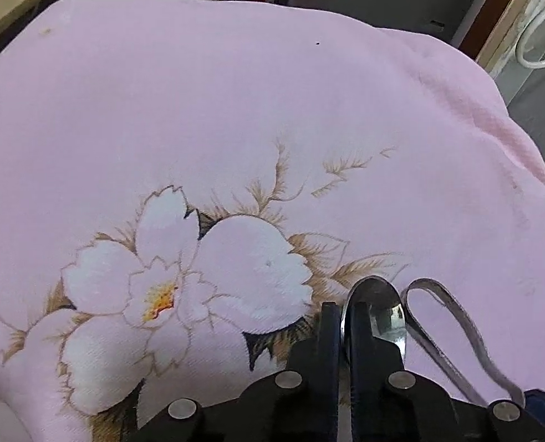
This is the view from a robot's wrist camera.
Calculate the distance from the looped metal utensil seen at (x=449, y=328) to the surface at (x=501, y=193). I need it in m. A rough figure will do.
0.12 meters
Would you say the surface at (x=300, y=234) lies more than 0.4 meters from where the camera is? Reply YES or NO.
NO
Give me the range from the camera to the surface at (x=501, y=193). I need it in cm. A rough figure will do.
It's about 19 centimeters away.
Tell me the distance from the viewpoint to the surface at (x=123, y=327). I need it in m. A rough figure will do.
The camera is 0.11 meters from the surface at (x=123, y=327).
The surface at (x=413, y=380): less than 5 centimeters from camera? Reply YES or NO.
NO
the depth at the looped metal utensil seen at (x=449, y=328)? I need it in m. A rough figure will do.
0.13 meters or so.
